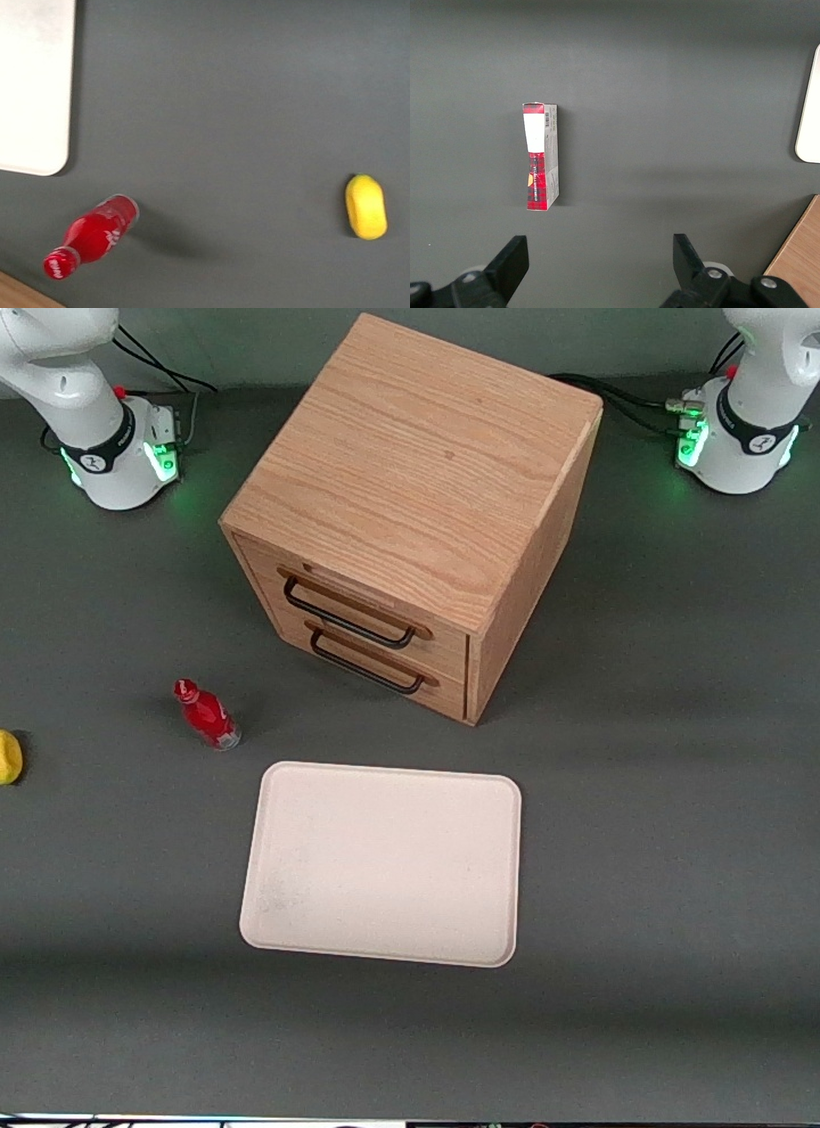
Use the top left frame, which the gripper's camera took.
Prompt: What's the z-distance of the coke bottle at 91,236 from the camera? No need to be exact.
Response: 44cm or so.

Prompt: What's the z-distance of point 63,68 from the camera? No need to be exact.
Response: 55cm or so.

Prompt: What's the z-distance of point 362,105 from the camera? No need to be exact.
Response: 51cm or so.

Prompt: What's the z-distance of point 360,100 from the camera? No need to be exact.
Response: 51cm or so.

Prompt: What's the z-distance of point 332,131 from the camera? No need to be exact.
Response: 52cm or so.

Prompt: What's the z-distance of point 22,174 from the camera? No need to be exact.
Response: 58cm or so.

